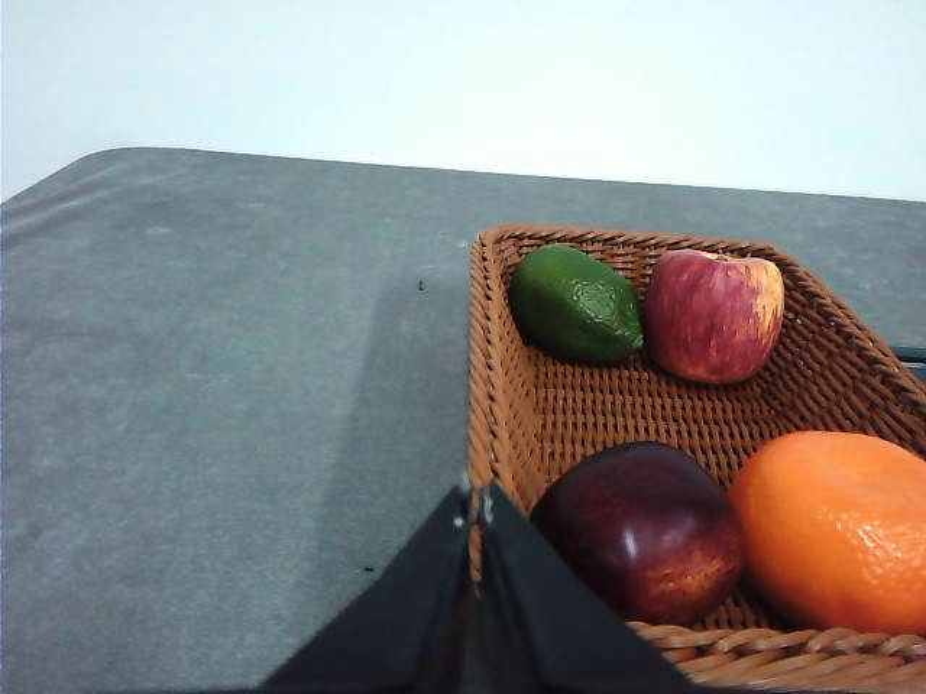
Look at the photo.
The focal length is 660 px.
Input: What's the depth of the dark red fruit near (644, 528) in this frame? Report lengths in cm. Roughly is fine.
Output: About 20 centimetres.
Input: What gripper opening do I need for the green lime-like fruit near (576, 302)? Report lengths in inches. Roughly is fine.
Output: About 2 inches.
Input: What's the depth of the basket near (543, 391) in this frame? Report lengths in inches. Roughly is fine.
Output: About 14 inches.
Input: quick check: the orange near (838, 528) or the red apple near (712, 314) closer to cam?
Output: The orange.
